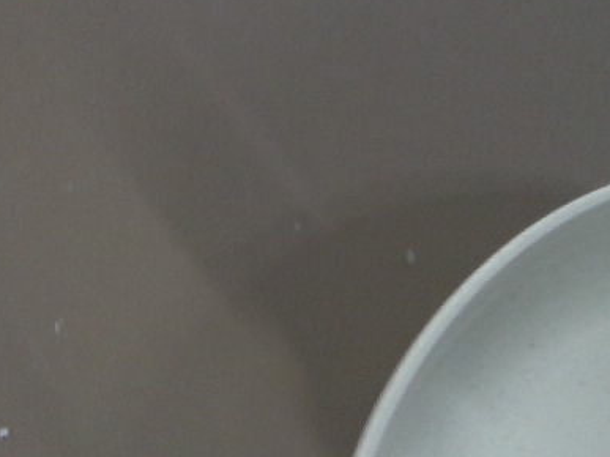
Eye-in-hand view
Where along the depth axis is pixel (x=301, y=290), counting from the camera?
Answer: 19 cm.
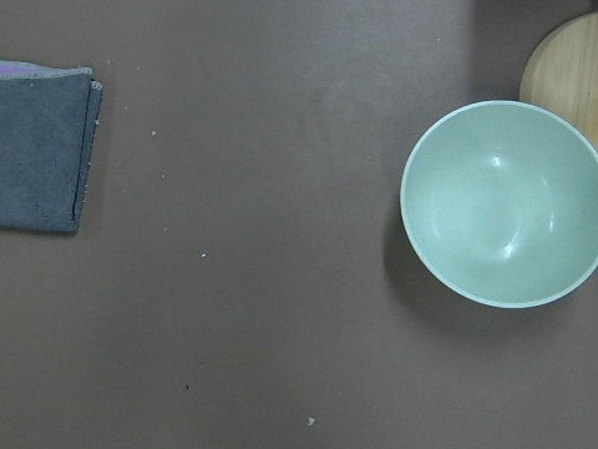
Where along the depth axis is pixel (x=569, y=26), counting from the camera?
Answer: 43 cm.
